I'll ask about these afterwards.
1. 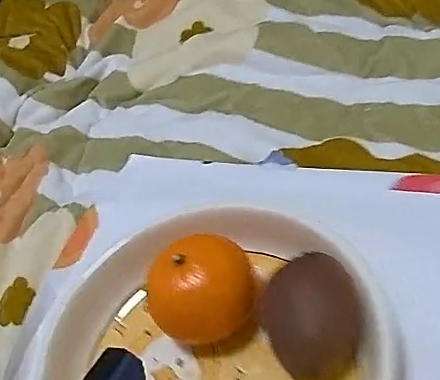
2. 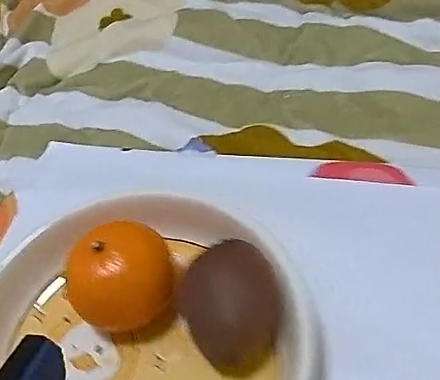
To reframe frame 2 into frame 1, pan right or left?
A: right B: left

B

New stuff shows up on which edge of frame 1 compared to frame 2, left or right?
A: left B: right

A

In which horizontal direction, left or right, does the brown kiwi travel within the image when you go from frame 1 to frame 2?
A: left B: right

A

